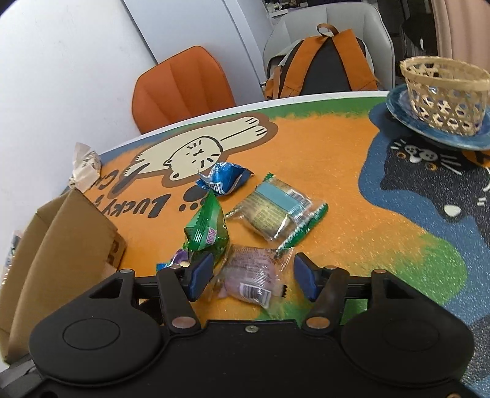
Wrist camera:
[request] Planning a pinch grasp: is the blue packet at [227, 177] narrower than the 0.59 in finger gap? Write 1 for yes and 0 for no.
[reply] 0
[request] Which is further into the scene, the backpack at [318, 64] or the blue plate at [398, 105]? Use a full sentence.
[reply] From the camera's viewpoint, the farther of the backpack at [318, 64] and the blue plate at [398, 105] is the backpack.
